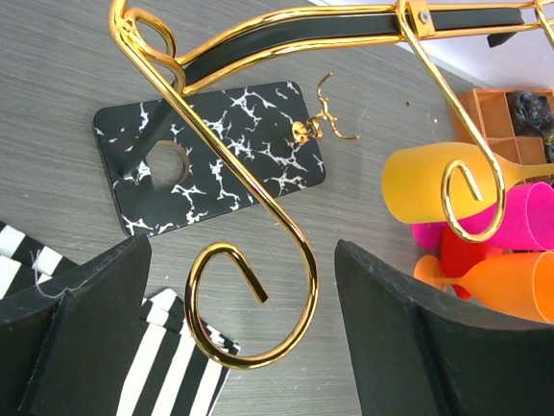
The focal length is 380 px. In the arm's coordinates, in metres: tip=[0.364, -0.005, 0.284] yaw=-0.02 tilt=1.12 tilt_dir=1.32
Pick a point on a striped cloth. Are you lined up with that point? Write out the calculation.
Striped cloth: pixel (173, 384)
Going straight down, the gripper lands at: (132, 261)
Gap right in the picture ≈ 0.047 m
Gap up in the picture ≈ -0.124 m
Picture right, in the arm's axes = (cos(yaw), sin(yaw)) = (cos(-0.02), sin(-0.02)) = (1.000, -0.020)
Picture up, in the arm's axes = (-sin(yaw), cos(yaw)) = (0.020, 1.000)
Move = gap right × picture right + gap up × picture up = 0.047 × (1.000, -0.020) + (-0.124) × (0.020, 1.000) = (0.045, -0.125) m
New position = tip + move = (0.364, -0.005) + (0.045, -0.125) = (0.409, -0.130) m
Length of the move = √(0.045² + (-0.125)²) = 0.133 m
Lined up (within 0.02 m)? 0.133 ≥ 0.02, so no
